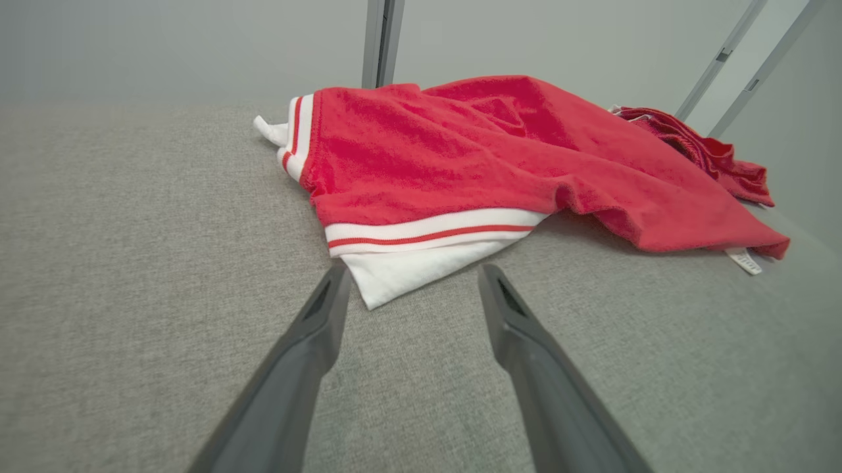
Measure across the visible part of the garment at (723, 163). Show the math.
Real size ≈ 18.6 cm
Endpoints: (641, 107), (769, 195)
Apparent size = √((769 - 641)² + (195 - 107)²) = 155 px
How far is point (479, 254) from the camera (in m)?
0.180
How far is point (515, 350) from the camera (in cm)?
7.7
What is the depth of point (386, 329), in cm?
15.0
